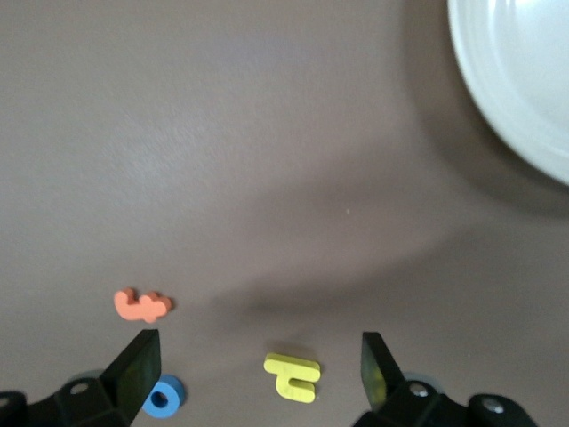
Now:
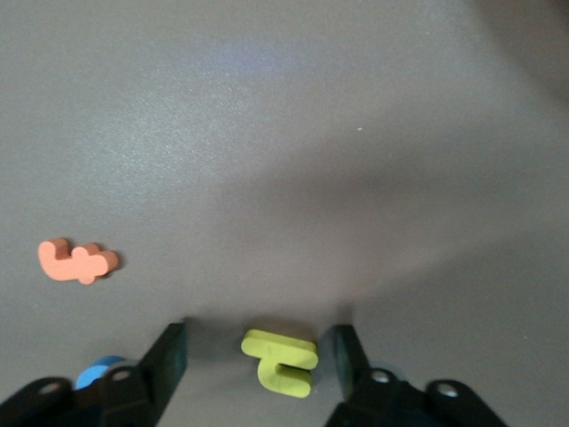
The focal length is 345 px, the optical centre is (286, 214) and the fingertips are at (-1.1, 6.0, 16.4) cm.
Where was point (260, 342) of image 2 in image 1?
[277, 362]
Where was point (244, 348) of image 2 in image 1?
[265, 366]
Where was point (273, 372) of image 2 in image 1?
[287, 384]
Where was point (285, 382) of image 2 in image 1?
[296, 391]
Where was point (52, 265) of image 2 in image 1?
[124, 309]
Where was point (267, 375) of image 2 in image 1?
[282, 387]
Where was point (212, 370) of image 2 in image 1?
[241, 384]
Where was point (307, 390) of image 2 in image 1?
[312, 397]
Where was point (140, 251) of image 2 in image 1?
[187, 296]
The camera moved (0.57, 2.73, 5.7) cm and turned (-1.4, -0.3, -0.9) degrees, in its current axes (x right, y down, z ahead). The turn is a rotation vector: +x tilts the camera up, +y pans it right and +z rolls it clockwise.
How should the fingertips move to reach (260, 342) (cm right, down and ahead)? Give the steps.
Same point in image 1: (277, 362)
Lens distortion: small, but the shift is too small to rely on once the turn is undone
Depth ~ 14.7 cm
Right of the camera = (x - centre x) * depth / focal length = (260 - 286) * 14.7 / 345 = -1.1 cm
Down from the camera = (y - centre y) * depth / focal length = (342 - 214) * 14.7 / 345 = 5.5 cm
From the fingertips = (right, down, depth) - fingertips = (-1.1, 5.5, 14.7) - (-1.1, 6.0, 16.4) = (0.0, -0.5, -1.7) cm
Between the fingers? yes
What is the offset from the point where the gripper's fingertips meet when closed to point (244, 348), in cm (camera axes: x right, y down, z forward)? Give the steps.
Same point in image 1: (265, 366)
Lens distortion: small
With the camera's turn undone = (265, 366) rotated by (1.4, 0.3, 0.9) degrees = (265, 356)
Shift in x = 265 - 244 = 21 px
Pixels from centre = 265 - 286 = -21 px
Depth = (focal length * move right - pixels from centre * move ahead) / shift = (345 * 0.57 - (-21) * 5.7) / 21 = (196.65 - (-119.7)) / 21 = 316.35 / 21 = 15.1 cm
Right of the camera = (x - centre x) * depth / focal length = (244 - 286) * 15.1 / 345 = -1.8 cm
Down from the camera = (y - centre y) * depth / focal length = (348 - 214) * 15.1 / 345 = 5.9 cm
From the fingertips = (right, down, depth) - fingertips = (-1.8, 5.9, 15.1) - (-1.1, 6.0, 16.4) = (-0.7, -0.1, -1.3) cm
Between the fingers? yes
